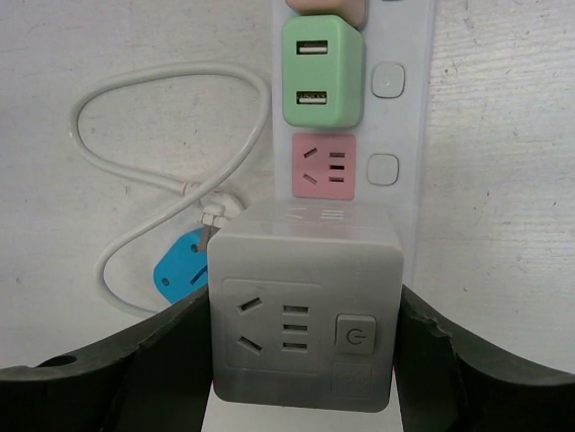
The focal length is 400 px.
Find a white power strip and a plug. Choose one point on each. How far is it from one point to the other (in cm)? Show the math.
White power strip: pixel (398, 30), depth ~ 18.0 cm
Plug: pixel (306, 273), depth ~ 11.6 cm
Offset in the image plane ~ 11.4 cm
Depth offset = 18.0 - 11.6 = 6.4 cm
Distance = sqrt(offset in the image plane**2 + depth offset**2) = sqrt(11.4**2 + 6.4**2) = 13.1 cm
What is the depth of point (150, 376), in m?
0.086
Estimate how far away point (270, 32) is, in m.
0.222
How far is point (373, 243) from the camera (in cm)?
11.4
